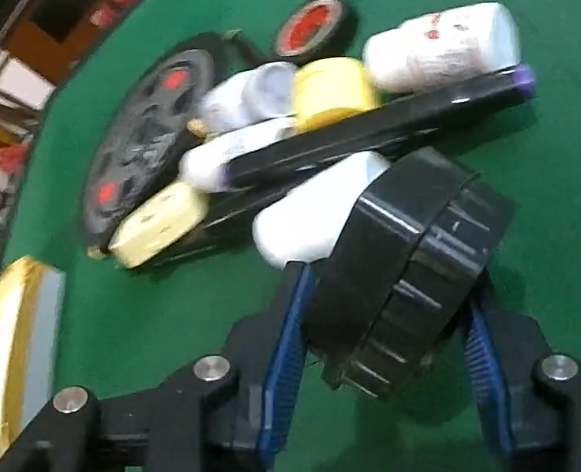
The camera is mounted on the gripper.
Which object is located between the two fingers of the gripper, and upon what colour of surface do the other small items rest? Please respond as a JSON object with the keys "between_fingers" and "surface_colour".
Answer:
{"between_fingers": "black ridged object", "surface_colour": "green"}
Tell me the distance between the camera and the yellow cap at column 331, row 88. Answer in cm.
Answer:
Around 21.5 centimetres.
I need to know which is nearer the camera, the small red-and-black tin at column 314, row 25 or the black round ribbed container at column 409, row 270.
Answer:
The black round ribbed container.
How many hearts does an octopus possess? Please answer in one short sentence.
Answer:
An octopus possesses three hearts.
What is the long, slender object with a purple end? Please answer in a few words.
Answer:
A marker or pen
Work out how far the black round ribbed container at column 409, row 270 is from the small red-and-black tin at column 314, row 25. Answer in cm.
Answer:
Around 24.9 centimetres.
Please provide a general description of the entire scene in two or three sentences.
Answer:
A gripper with dark fingers holds a black, ridged object above a green surface. Behind it lies a cluster of small items, including white cylindrical pieces, yellow pieces, a dark pen-like object and a dark oval item with red spots. Part of a yellow and pale object is visible at the left edge.
